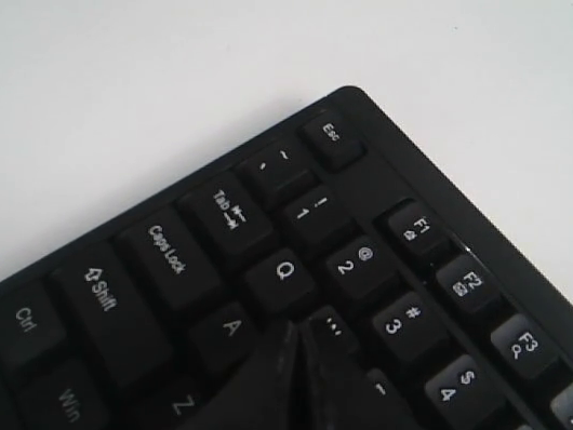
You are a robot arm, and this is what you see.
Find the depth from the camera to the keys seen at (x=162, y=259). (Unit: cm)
About 13.7 cm

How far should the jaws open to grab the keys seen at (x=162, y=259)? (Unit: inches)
About 0.6 in

